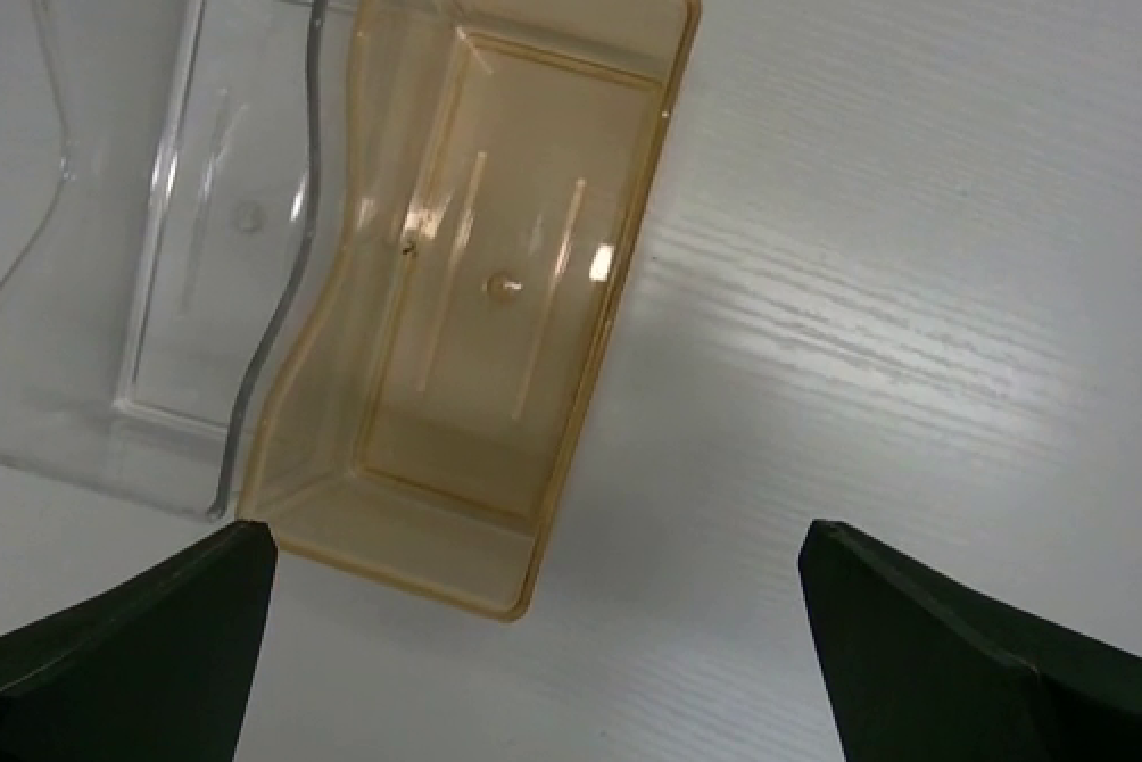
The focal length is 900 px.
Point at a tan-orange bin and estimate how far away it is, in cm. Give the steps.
Location: (517, 69)
Endpoints: (342, 230), (615, 308)
Span in pixels = √((615 − 342)² + (308 − 230)²) = 284 px
Physical span ≈ 8.3 cm
Depth = focal length × physical span / span in pixels = 900 × 8.3 / 284 = 26.3 cm
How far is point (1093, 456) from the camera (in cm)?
26.1
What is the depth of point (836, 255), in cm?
26.5
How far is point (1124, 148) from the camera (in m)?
0.252
